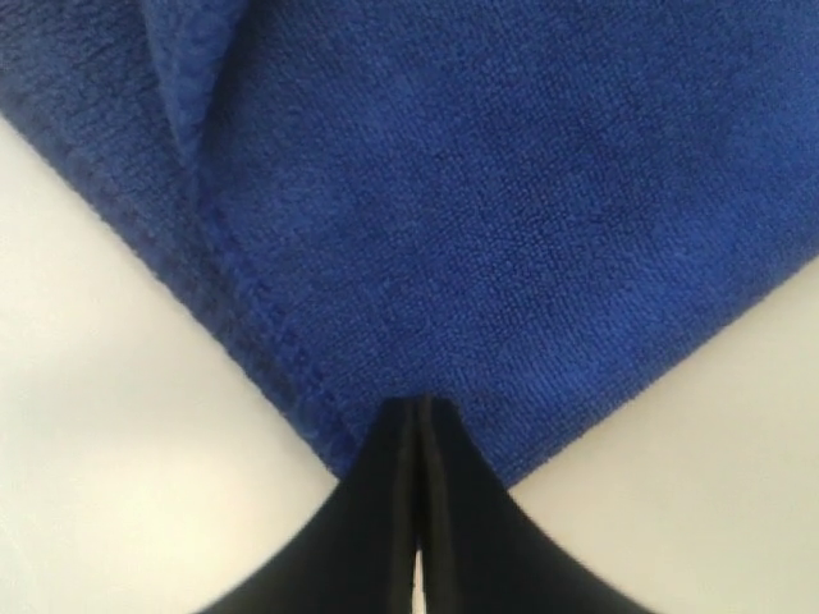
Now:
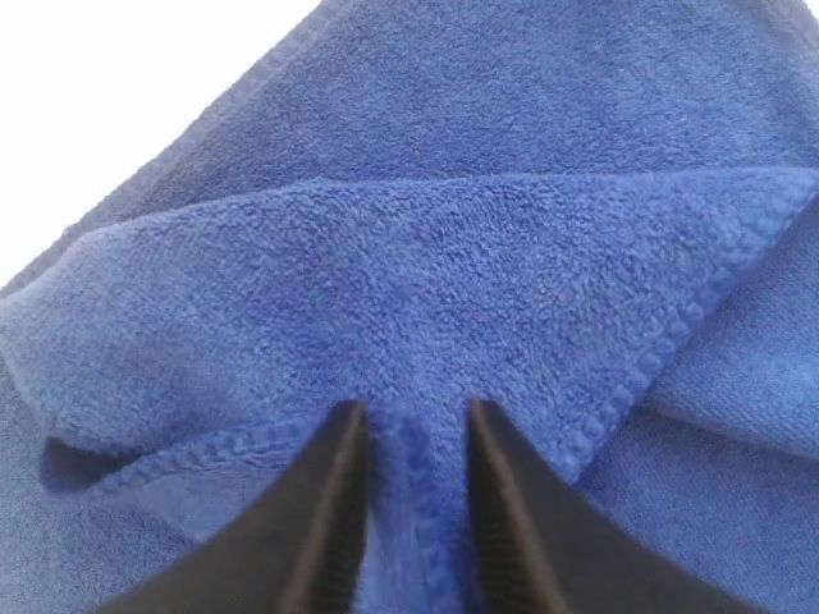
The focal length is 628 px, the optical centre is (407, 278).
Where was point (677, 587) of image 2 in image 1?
on the gripper
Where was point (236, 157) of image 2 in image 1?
out of view
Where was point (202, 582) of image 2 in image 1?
on the gripper
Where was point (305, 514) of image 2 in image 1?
on the gripper
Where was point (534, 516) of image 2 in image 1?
on the gripper
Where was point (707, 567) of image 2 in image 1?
on the gripper
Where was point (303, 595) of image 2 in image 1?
on the gripper
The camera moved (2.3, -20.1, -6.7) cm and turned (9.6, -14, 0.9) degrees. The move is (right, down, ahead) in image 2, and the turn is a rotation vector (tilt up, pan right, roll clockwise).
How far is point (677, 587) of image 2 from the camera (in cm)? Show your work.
Match in image 1: it moves with the camera, so can't triangulate
Depth by eye: about 6.4 cm
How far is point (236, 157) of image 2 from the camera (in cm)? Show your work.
Match in image 1: out of view, so can't triangulate
Depth by eye: about 16.4 cm
